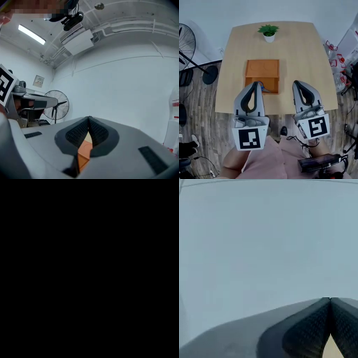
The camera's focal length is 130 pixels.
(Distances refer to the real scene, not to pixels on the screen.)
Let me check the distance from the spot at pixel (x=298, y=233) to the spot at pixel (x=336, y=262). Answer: approximately 40 cm
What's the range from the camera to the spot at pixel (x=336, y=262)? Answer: approximately 93 cm
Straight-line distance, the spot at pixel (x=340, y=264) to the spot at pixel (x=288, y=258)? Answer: approximately 43 cm
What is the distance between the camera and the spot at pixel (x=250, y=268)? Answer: approximately 101 cm
